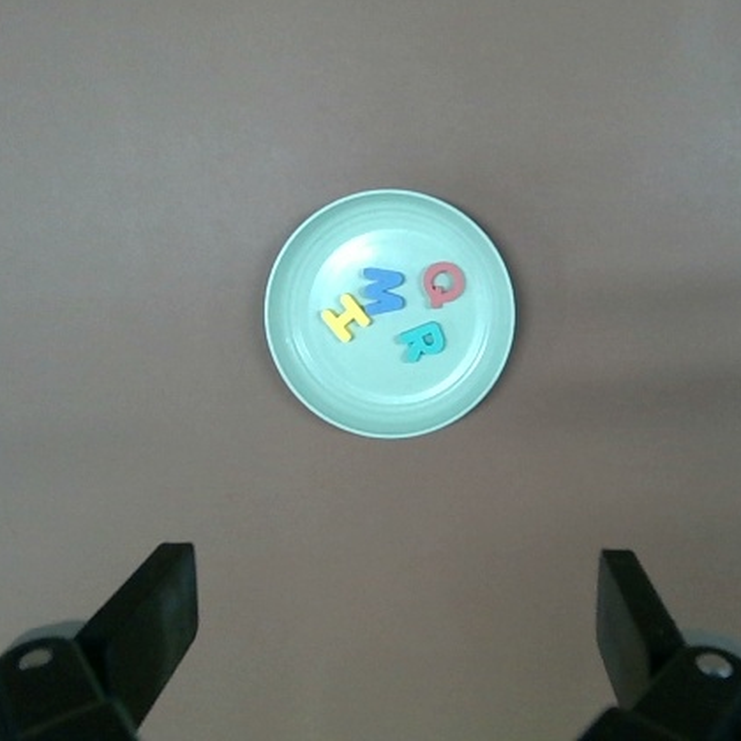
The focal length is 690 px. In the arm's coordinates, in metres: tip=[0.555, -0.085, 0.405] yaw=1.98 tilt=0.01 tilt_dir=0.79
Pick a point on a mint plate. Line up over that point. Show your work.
Mint plate: at (313, 380)
Spot straight below the gripper: (427, 353)
Error right in the image ~ -0.095 m
Error up in the image ~ -0.020 m
Image right, in the arm's axes = (cos(yaw), sin(yaw)) = (cos(1.98), sin(1.98)) = (-0.398, 0.917)
Image up, in the arm's axes = (-sin(yaw), cos(yaw)) = (-0.917, -0.398)
Move = error right * image right + error up * image up = -0.095 * (-0.398, 0.917) + (-0.020) * (-0.917, -0.398) = (0.056, -0.079) m
Goal = tip + move = (0.555, -0.085) + (0.056, -0.079) = (0.611, -0.164) m
Length of the move = sqrt(0.056**2 + (-0.079)**2) = 0.097 m
Already lined up (within 0.02 m)? 0.097 >= 0.02, so no
